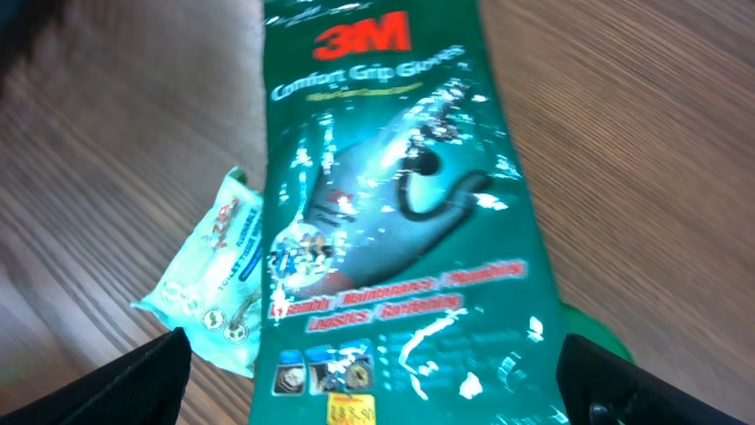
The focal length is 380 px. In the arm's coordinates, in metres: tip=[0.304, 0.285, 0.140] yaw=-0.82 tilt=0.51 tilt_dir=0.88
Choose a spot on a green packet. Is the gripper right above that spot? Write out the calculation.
Green packet: at (415, 320)
Going straight down, the gripper lands at: (386, 303)
Offset right in the image ≈ 0.012 m
Offset up in the image ≈ -0.006 m
Image right, in the arm's axes = (cos(yaw), sin(yaw)) = (cos(-0.82), sin(-0.82)) = (0.682, -0.731)
Image up, in the arm's axes = (-sin(yaw), cos(yaw)) = (0.731, 0.682)
Move = offset right · image right + offset up · image up = 0.012 · (0.682, -0.731) + (-0.006) · (0.731, 0.682) = (0.004, -0.013) m
Goal = tip + move = (0.304, 0.285) + (0.004, -0.013) = (0.308, 0.272) m
Length of the move = √(0.004² + (-0.013)²) = 0.014 m
Lined up (within 0.02 m)? 0.014 < 0.02, so yes
